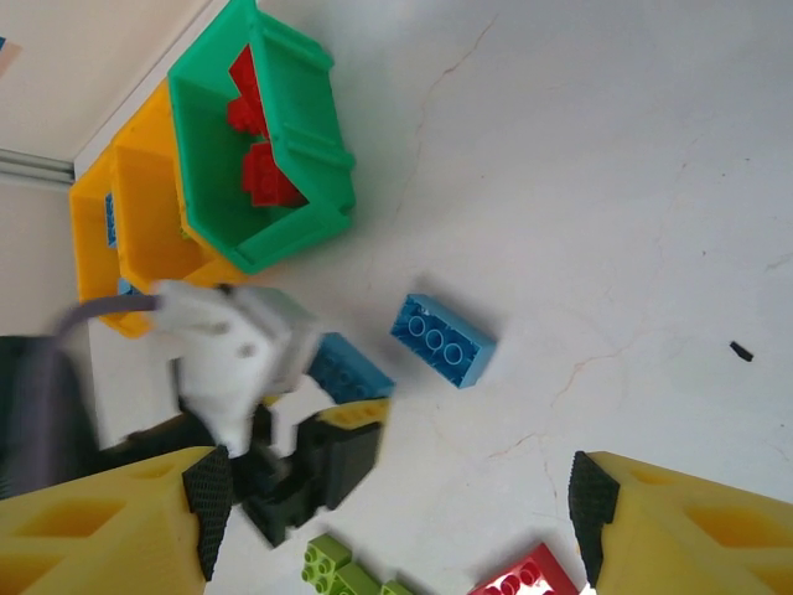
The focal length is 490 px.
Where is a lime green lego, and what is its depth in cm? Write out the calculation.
Position in the image: (326, 557)
Endpoints: (305, 553), (336, 572)
Apparent size = √((336 − 305)² + (572 − 553)²) = 36 px
Real size ≈ 2.8 cm
Distance from the camera = focal length × real size ÷ apparent size = 490 × 2.8 ÷ 36 = 38.1 cm
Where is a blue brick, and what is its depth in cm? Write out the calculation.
Position in the image: (452, 346)
Endpoints: (400, 312), (483, 368)
Apparent size = √((483 − 400)² + (368 − 312)²) = 100 px
Real size ≈ 6.7 cm
Distance from the camera = focal length × real size ÷ apparent size = 490 × 6.7 ÷ 100 = 32.8 cm
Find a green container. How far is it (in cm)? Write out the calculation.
Position in the image: (254, 236)
Endpoints: (178, 145), (338, 124)
Apparent size = √((338 − 178)² + (145 − 124)²) = 161 px
Real size ≈ 13.2 cm
Distance from the camera = focal length × real size ÷ apparent size = 490 × 13.2 ÷ 161 = 40.2 cm
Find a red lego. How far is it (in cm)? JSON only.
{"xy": [538, 573], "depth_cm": 26.7}
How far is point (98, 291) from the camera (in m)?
0.541
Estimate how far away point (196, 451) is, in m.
0.087
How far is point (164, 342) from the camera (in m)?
0.569
